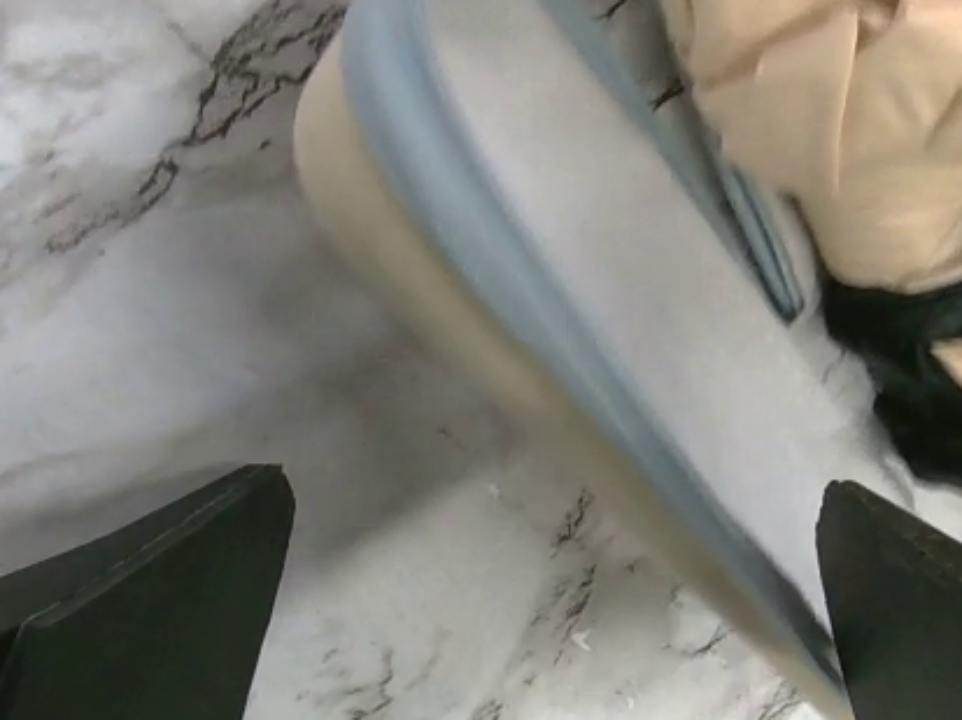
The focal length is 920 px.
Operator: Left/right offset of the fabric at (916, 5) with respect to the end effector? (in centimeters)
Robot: That's 5.3 centimeters right.
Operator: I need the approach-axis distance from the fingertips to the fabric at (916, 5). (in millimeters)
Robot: The fabric at (916, 5) is 40 millimeters ahead.
